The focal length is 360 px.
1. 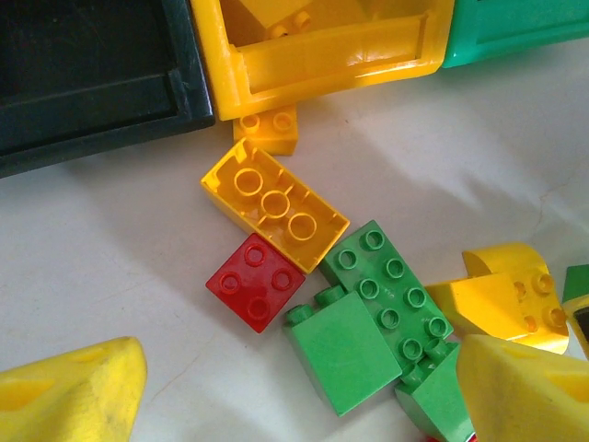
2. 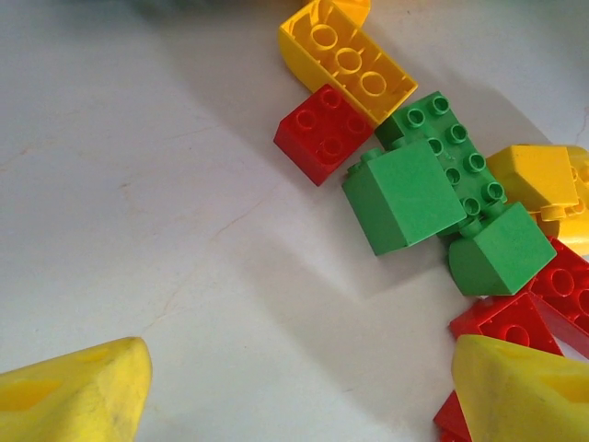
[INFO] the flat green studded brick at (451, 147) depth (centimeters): 17.2
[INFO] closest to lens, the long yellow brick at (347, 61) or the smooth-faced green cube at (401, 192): smooth-faced green cube
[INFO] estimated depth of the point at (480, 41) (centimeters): 21.6
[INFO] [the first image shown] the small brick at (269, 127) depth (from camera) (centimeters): 17.5
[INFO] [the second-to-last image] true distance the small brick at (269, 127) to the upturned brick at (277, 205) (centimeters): 3.9
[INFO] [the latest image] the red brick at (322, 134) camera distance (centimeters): 15.9
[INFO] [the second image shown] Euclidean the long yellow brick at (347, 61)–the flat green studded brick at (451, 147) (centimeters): 6.5
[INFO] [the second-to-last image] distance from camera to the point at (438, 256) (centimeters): 19.5
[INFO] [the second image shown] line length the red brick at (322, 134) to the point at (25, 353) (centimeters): 14.6
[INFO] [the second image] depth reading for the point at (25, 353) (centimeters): 13.6
